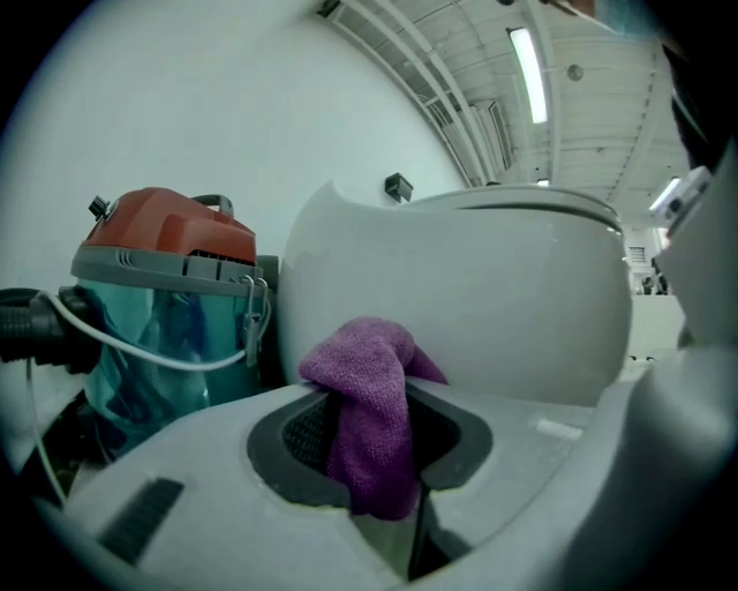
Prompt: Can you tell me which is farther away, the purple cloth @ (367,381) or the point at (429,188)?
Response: The point at (429,188).

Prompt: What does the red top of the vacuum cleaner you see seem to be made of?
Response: It seems to be made of hard plastic.

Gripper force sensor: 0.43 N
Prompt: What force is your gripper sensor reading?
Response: My gripper force sensor reads 0.43 N.

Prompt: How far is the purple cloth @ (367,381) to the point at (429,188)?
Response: Approximately 180.1 cm.

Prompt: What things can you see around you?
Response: I can see a purple cloth, a vacuum cleaner with a red top, a large glossy white fixture that looks like a toilet, and ceiling lights.

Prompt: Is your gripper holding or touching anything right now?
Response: Yes, a purple cloth is between the gripper's dark jaws.

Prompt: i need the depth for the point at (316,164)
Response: Approximately 64.5 cm.

